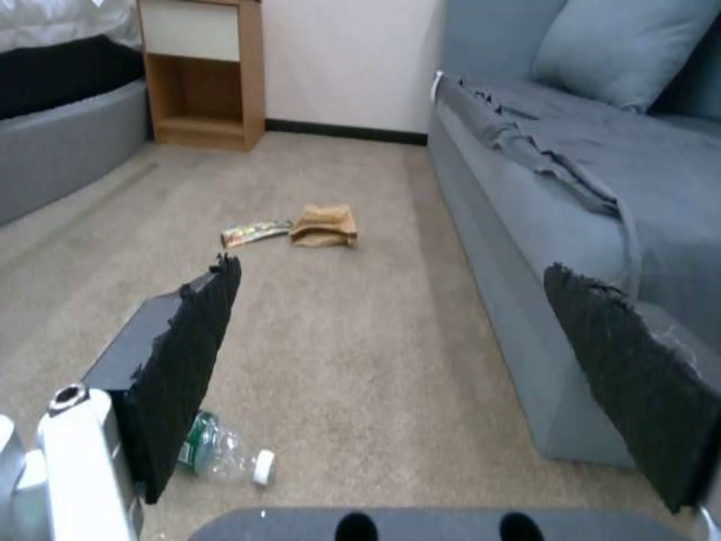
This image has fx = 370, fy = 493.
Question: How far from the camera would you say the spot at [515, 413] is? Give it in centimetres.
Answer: Close to 63.1 centimetres.

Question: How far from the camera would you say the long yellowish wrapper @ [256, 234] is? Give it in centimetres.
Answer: Close to 100.6 centimetres.

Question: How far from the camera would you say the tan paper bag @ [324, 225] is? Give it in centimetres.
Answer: Close to 99.1 centimetres.

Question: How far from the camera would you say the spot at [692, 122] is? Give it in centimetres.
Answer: Close to 91.7 centimetres.

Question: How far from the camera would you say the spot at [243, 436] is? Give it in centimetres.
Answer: Close to 55.5 centimetres.

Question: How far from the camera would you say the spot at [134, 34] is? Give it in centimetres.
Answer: Close to 140.5 centimetres.

